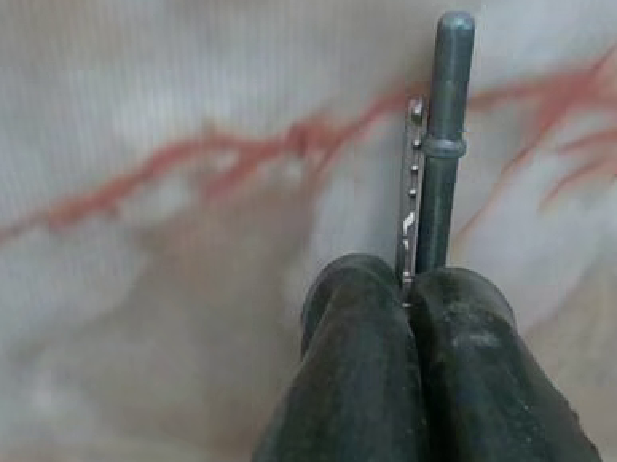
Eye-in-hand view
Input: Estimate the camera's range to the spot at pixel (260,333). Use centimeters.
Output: 12.4 cm.
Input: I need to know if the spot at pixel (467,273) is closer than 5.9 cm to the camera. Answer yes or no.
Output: No.
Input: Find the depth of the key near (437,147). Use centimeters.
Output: 10.2 cm.
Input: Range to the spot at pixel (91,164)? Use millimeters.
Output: 106 mm.
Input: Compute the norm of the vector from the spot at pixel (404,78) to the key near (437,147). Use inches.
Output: 0.5 in.
